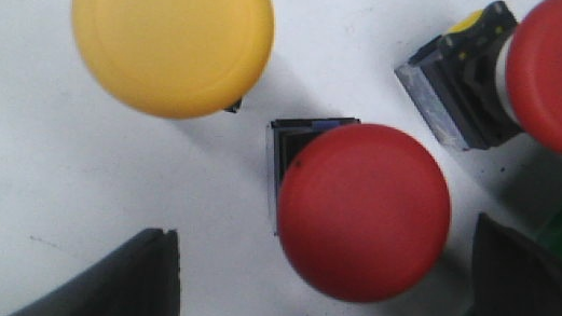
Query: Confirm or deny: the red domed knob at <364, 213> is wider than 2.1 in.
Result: No.
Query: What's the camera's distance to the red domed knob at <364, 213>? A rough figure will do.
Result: In this image, the depth of the red domed knob at <364, 213> is roughly 0.11 m.
